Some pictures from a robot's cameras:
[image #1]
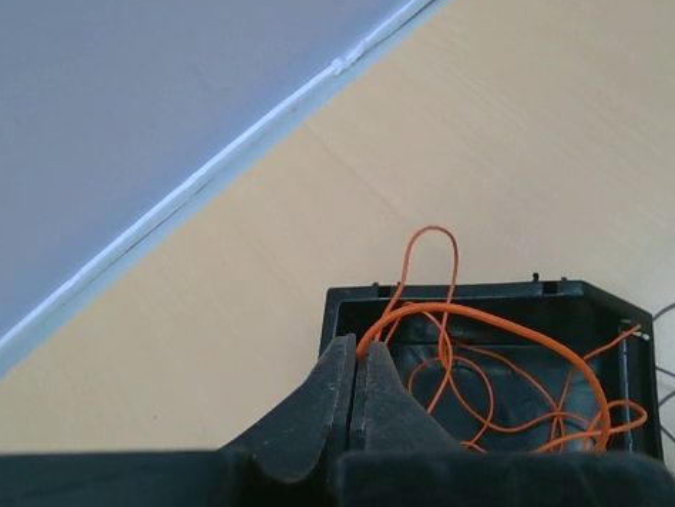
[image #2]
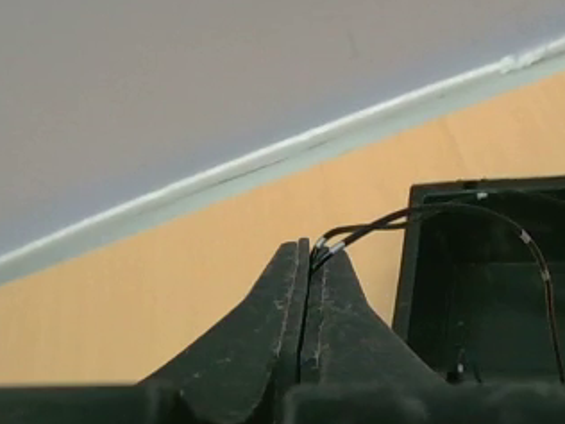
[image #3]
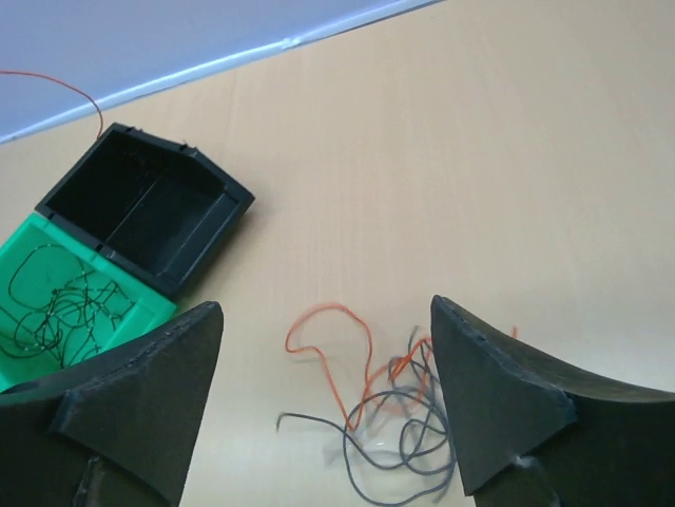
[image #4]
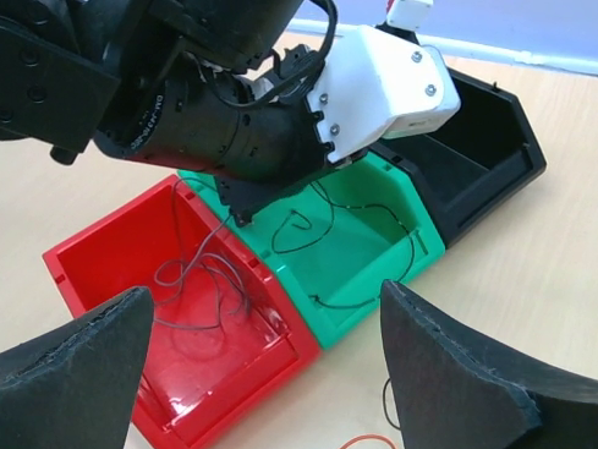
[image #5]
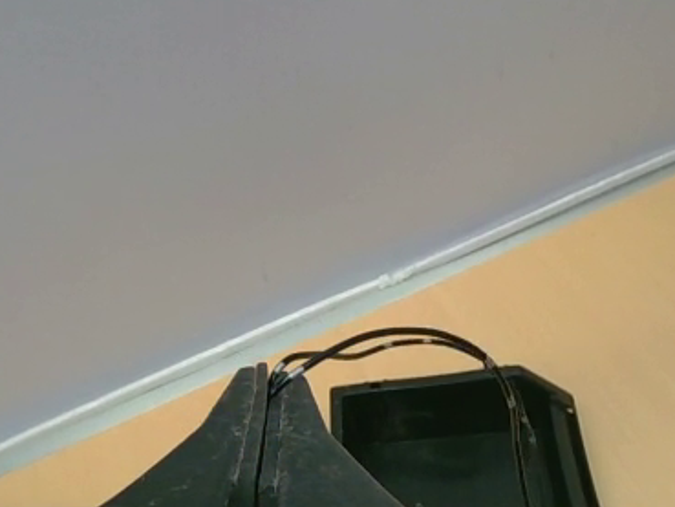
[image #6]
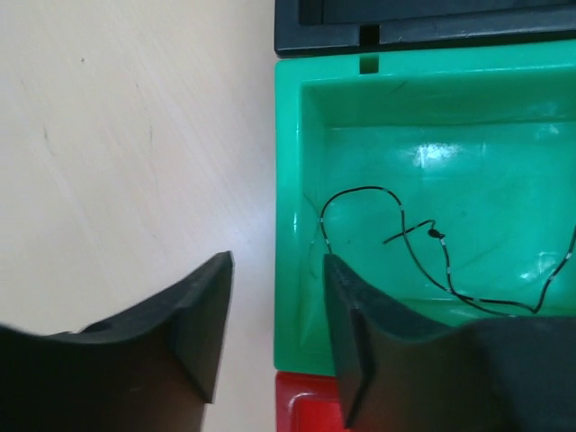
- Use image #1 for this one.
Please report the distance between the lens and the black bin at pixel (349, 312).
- The black bin at pixel (349, 312) has a depth from the camera of 31.7 cm.
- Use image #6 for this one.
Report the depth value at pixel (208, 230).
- Pixel (208, 230) has a depth from the camera of 22.3 cm.
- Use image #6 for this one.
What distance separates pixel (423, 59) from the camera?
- Pixel (423, 59) has a depth from the camera of 12.1 cm.
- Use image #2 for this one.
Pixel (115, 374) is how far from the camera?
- The range from the camera to pixel (115, 374) is 50.5 cm.
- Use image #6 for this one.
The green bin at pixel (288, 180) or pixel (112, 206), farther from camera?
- Between the green bin at pixel (288, 180) and pixel (112, 206), the one lying at greater depth is pixel (112, 206).
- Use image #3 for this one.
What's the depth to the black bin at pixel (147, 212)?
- The depth at the black bin at pixel (147, 212) is 46.5 cm.
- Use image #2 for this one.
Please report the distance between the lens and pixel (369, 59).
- From where the picture was taken, pixel (369, 59) is about 51.8 cm away.
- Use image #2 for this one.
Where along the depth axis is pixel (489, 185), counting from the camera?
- Pixel (489, 185) appears at a camera distance of 37.5 cm.
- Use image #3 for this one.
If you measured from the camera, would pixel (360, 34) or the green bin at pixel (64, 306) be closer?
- Measured from the camera, the closer of pixel (360, 34) and the green bin at pixel (64, 306) is the green bin at pixel (64, 306).
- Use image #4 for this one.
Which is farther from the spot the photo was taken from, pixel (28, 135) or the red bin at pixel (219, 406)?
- Of pixel (28, 135) and the red bin at pixel (219, 406), the one with the larger depth is the red bin at pixel (219, 406).
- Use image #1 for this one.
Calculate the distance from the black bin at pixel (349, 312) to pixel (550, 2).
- The straight-line distance between the black bin at pixel (349, 312) and pixel (550, 2) is 33.0 cm.
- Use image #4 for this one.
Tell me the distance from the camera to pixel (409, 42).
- The camera sees pixel (409, 42) at a depth of 25.2 cm.
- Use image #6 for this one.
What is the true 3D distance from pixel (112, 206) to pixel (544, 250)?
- Measured point to point, pixel (112, 206) and pixel (544, 250) are 26.0 cm apart.
